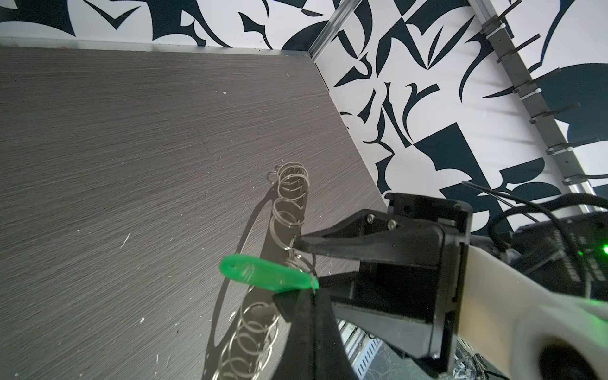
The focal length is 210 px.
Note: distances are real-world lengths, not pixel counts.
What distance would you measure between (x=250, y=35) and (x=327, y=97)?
0.310 metres

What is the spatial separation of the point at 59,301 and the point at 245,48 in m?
0.645

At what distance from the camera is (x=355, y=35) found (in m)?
0.728

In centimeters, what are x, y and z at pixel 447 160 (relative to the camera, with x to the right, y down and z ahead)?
(42.1, -6.1, 66.1)

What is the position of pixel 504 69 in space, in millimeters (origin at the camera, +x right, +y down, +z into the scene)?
(451, -246, 497)

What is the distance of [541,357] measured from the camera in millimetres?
83

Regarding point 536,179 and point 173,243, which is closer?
point 173,243

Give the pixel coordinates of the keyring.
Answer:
(287, 211)

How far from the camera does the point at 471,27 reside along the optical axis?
1.741 feet

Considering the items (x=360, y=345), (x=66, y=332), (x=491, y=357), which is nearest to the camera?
(x=491, y=357)

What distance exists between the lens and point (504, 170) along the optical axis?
0.576 m

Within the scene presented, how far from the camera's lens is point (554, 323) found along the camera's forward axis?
8.2 centimetres

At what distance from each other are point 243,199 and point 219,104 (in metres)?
0.226

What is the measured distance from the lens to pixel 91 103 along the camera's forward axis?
1.203 feet

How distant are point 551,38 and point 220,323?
85.8 cm

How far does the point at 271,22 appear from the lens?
614mm

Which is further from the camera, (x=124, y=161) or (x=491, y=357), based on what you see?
(x=124, y=161)

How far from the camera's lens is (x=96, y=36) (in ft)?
1.358
